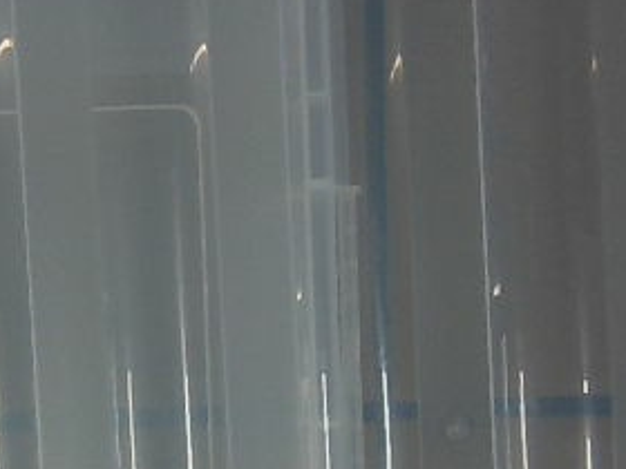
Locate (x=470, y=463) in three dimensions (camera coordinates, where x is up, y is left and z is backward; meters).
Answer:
(-0.113, -0.078, -0.514)

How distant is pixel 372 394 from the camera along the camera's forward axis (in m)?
0.512

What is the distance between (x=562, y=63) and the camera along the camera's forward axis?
0.533 metres

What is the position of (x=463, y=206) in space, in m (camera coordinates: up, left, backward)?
(0.013, -0.073, -0.523)

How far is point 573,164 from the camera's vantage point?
1.738 feet

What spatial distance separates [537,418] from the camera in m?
0.518

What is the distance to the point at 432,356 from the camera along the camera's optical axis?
1.693 feet

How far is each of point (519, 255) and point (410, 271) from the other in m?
0.054

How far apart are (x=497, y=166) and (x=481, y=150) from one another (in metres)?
0.011

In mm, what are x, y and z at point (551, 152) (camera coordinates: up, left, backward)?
(39, -115, -529)

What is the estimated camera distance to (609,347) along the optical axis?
0.524 metres

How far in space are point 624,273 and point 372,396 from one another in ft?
0.451

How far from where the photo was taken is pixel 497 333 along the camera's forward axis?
20.47 inches

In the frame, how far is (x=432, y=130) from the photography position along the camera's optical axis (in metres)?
0.524

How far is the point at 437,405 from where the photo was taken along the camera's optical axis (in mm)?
514
